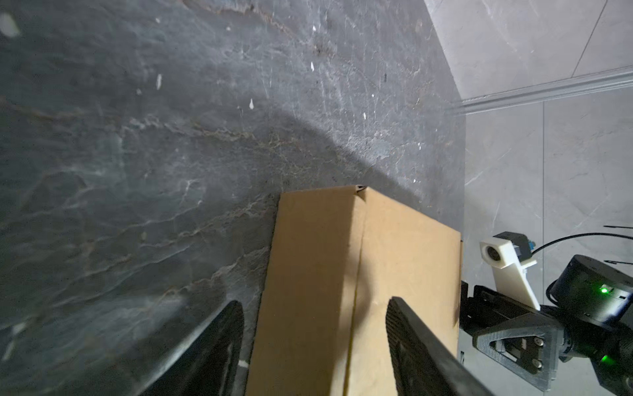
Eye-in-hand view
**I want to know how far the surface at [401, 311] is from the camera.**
roughly 8.1cm

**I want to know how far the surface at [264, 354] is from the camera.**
roughly 10.9cm

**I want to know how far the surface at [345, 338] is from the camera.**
roughly 8.9cm

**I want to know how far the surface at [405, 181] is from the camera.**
roughly 28.3cm

